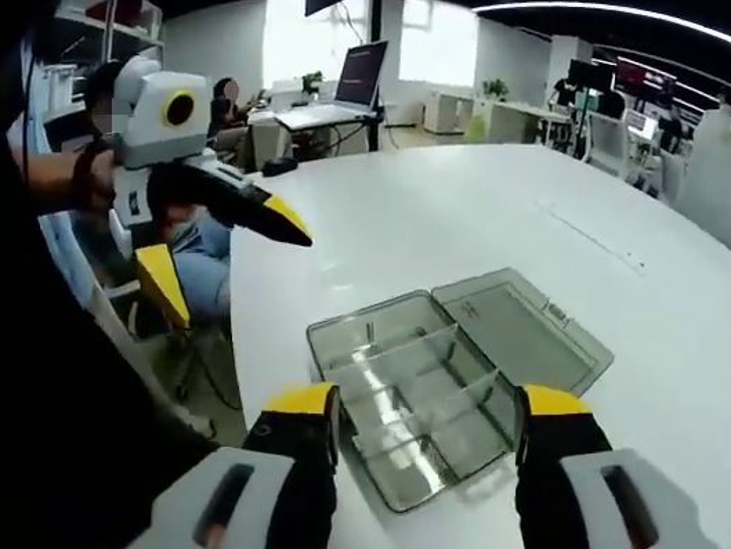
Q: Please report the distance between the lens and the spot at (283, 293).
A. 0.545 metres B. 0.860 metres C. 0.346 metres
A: C. 0.346 metres
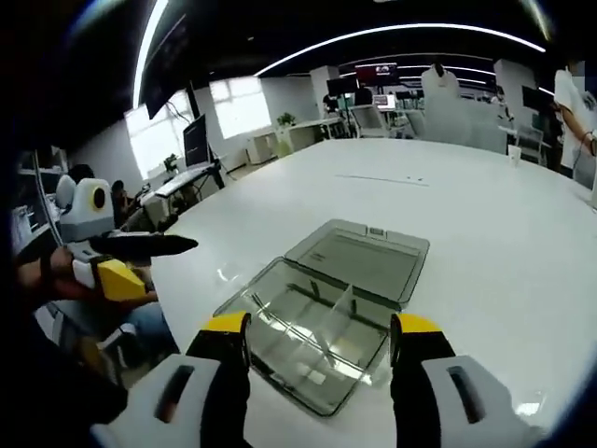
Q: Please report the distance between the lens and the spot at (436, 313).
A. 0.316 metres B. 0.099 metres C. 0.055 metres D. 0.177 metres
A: D. 0.177 metres
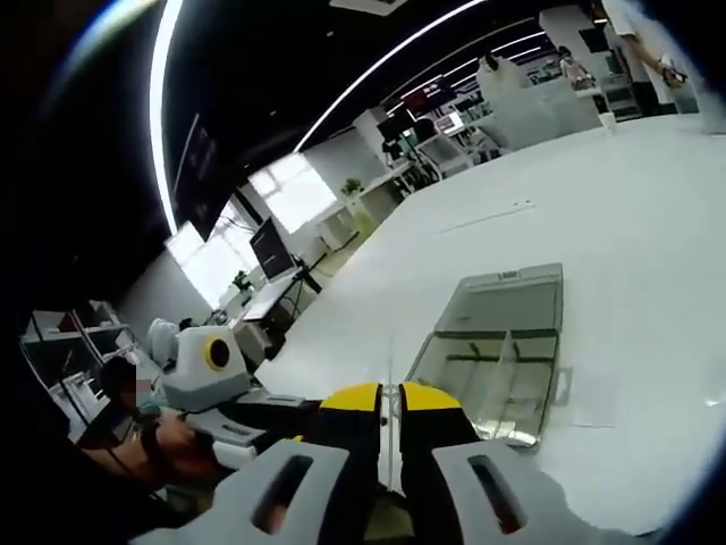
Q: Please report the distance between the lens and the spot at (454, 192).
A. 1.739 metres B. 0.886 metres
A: B. 0.886 metres
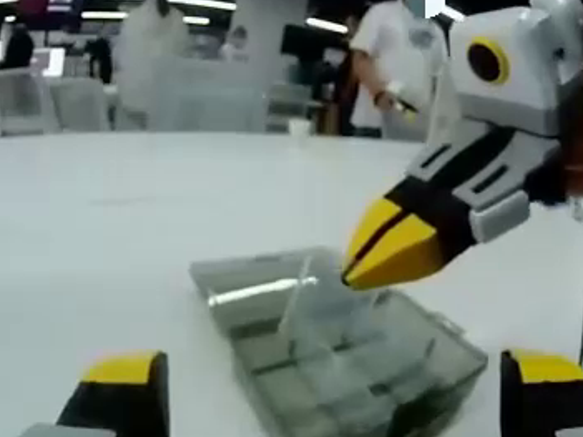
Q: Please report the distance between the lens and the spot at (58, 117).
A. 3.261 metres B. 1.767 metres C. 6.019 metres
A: B. 1.767 metres
